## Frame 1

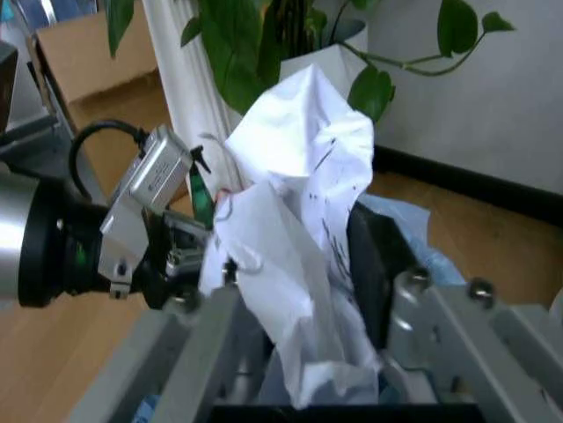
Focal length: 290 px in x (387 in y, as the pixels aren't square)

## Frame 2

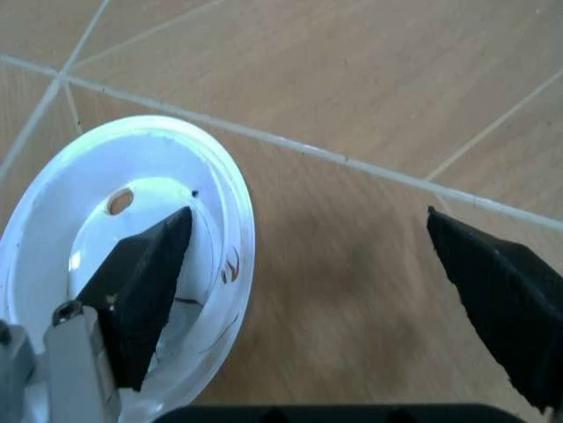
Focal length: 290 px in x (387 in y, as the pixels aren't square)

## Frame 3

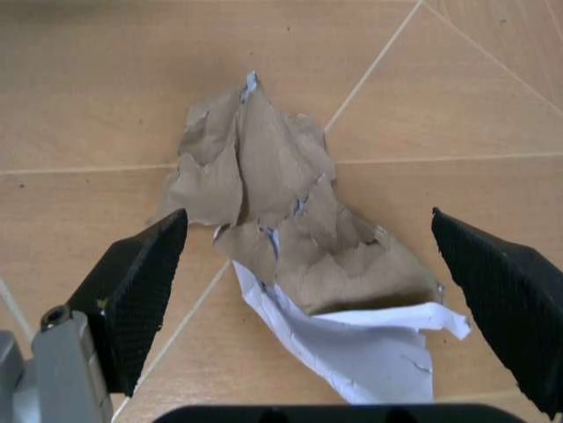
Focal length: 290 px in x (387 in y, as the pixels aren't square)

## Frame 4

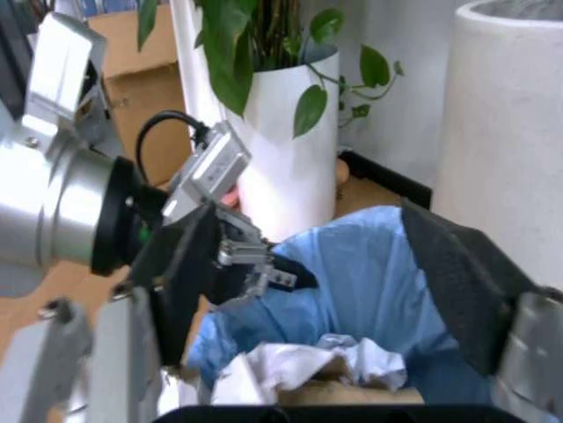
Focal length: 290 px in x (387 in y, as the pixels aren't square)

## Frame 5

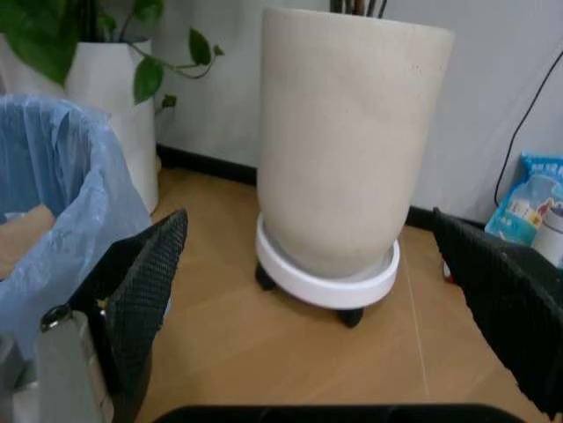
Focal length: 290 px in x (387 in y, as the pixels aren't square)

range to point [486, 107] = 91.0 centimeters
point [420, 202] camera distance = 105.5 centimeters
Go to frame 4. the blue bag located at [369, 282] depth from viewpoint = 29.5 centimeters
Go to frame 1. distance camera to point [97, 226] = 23.1 centimeters
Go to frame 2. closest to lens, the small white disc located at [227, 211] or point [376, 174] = the small white disc located at [227, 211]
